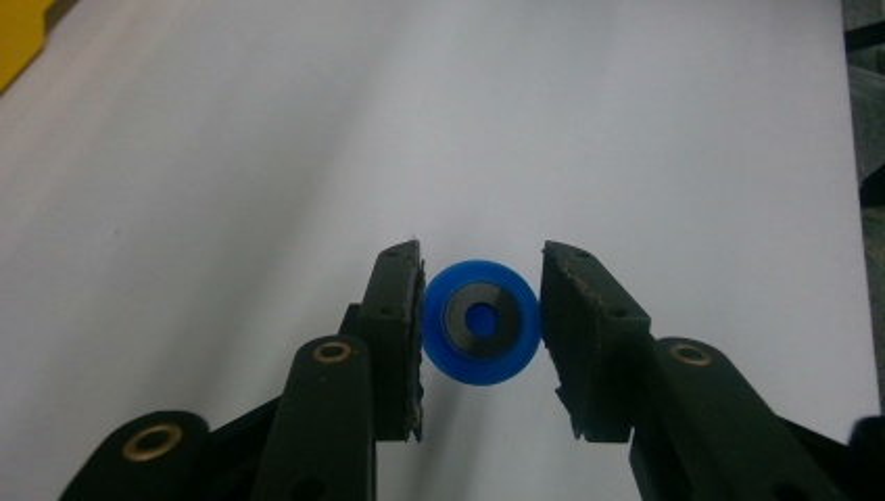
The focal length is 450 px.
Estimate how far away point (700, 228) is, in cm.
17.2
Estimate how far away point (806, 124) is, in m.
0.198
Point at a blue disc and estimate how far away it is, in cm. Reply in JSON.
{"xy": [481, 322], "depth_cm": 8.9}
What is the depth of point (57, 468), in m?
0.121
